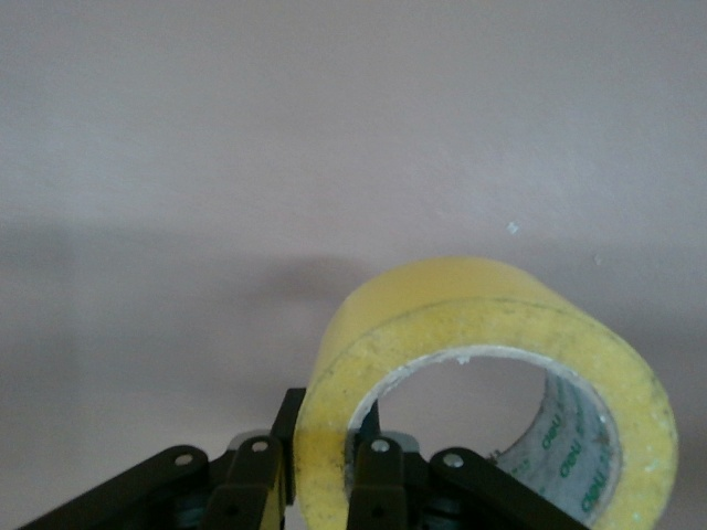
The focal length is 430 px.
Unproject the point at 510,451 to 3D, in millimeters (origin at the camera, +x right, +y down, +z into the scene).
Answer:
(65, 77, 181)

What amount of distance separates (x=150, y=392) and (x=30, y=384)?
0.078 m

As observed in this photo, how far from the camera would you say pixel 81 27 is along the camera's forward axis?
256 millimetres

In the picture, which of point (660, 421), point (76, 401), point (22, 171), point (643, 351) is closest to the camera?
point (660, 421)

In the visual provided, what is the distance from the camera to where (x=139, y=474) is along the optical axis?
0.104 metres

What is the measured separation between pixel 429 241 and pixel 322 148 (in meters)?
0.093

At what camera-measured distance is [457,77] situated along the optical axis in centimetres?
27.7

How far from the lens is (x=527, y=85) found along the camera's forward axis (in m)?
0.281

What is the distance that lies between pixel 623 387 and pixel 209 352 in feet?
0.803

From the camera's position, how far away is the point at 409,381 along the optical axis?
11.90 inches

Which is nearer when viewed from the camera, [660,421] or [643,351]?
[660,421]

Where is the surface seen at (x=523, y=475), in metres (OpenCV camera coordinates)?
(0.065, 0.080, 0.166)

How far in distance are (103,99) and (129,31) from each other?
4.4cm

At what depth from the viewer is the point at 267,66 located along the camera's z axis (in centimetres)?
26.8

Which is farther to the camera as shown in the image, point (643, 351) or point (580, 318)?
point (643, 351)

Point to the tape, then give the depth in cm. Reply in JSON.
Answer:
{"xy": [485, 320], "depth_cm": 11.5}

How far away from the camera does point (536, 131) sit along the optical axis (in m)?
0.286

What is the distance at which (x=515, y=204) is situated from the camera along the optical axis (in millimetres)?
291
